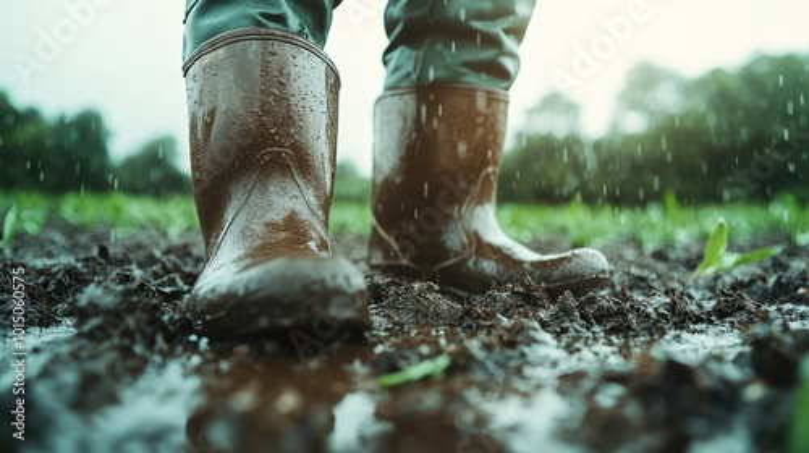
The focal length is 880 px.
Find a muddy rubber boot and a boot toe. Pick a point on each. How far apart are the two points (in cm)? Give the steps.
Muddy rubber boot: at (266, 188), depth ≈ 70.4 cm
Boot toe: at (282, 298), depth ≈ 57.4 cm
Difference across the image ≈ 8.3 cm
Depth difference = 70.4 - 57.4 = 13.0 cm
Total distance = √(difference across the image² + depth difference²) = √(8.3² + 13.0²) = 15.4 cm
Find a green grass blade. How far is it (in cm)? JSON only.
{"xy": [416, 371], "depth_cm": 51.4}
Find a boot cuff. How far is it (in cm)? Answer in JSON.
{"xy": [254, 38], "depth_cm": 70.9}
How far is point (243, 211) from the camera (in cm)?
69.9
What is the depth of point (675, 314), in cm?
70.4
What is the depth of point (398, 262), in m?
0.94
